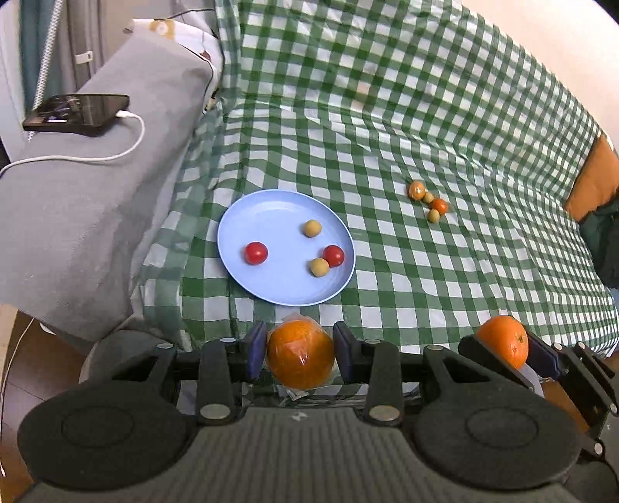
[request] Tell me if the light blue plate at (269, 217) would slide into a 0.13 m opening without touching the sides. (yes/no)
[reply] no
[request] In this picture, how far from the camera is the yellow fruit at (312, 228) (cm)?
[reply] 43.2 cm
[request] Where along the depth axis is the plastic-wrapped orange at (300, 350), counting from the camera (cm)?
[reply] 12.3 cm
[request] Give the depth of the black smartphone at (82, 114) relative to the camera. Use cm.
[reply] 23.7 cm
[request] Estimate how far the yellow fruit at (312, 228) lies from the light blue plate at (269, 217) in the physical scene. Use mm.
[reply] 68 mm
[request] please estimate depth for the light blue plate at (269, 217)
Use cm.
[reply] 43.9 cm
